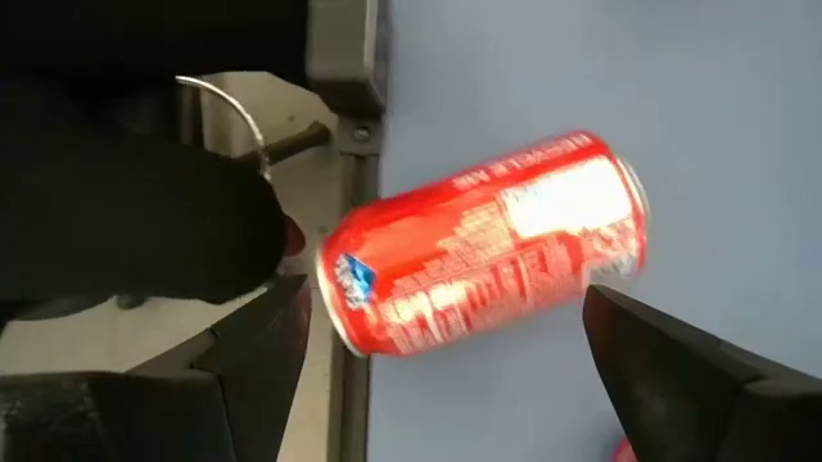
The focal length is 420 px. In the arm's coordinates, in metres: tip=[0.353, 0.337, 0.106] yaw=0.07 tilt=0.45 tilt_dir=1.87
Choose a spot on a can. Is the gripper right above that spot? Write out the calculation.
Can: pixel (464, 254)
Where the gripper would land: (454, 294)
Error right in the picture ≈ 0.004 m
Error up in the picture ≈ 0.014 m
Picture right, in the arm's axes = (cos(yaw), sin(yaw)) = (cos(0.07), sin(0.07)) = (0.998, 0.070)
Picture up, in the arm's axes = (-sin(yaw), cos(yaw)) = (-0.070, 0.998)
Move = error right * picture right + error up * picture up = 0.004 * (0.998, 0.070) + 0.014 * (-0.070, 0.998) = (0.003, 0.014) m
New position = tip + move = (0.353, 0.337) + (0.003, 0.014) = (0.356, 0.351) m
Length of the move = sqrt(0.003^2 + 0.014^2) = 0.014 m
Lined up (within 0.02 m)? 0.014 < 0.02, so yes
